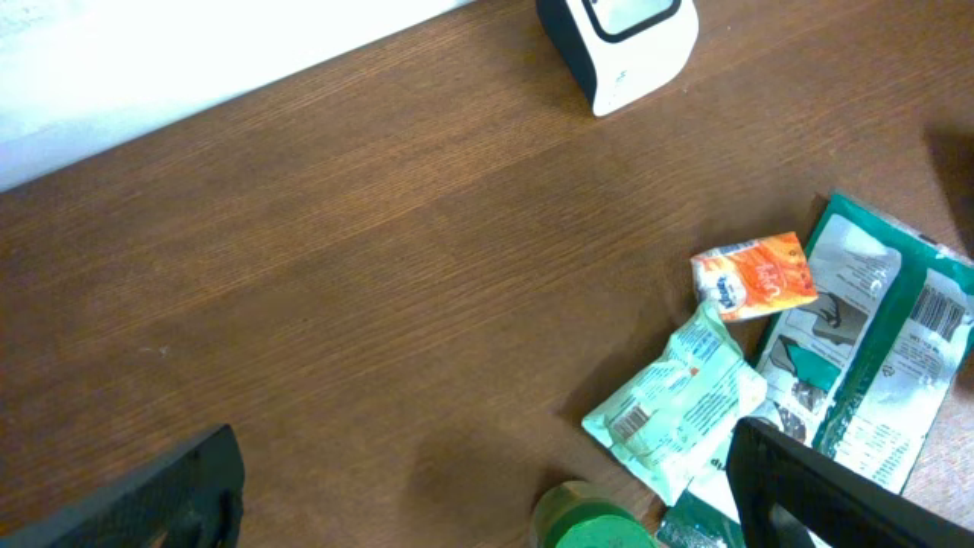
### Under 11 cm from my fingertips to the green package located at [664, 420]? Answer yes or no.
no

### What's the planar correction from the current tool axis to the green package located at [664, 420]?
right: 12.1 cm, down: 16.7 cm

